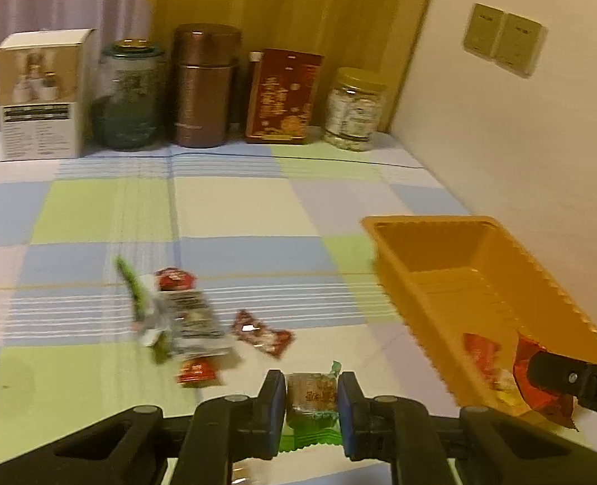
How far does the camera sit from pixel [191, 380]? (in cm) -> approx. 30.8 cm
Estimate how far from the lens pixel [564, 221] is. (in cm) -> approx. 47.9 cm
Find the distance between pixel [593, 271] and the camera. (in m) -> approx. 0.434 m
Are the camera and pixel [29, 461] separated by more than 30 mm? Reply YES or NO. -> YES
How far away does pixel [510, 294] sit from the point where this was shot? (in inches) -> approx. 18.4 in
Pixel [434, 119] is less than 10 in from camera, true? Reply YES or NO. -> NO
